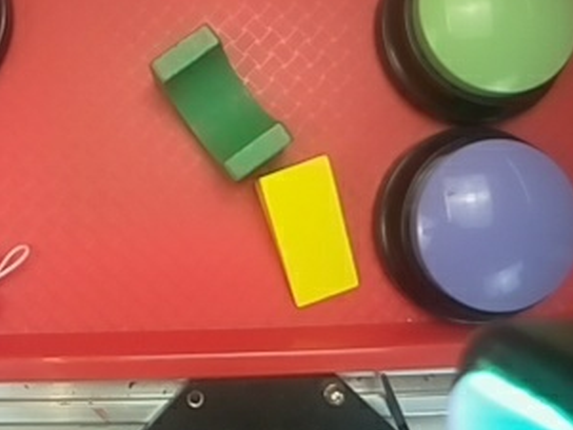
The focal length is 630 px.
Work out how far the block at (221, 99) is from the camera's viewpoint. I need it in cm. approximately 26.8 centimetres
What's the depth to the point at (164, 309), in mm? approximately 283 millimetres
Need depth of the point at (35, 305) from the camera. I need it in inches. approximately 10.8 inches
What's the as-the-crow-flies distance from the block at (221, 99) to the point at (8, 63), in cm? approximately 10.3 centimetres
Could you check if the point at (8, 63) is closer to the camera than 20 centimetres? no
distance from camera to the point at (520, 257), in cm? approximately 26.6 centimetres
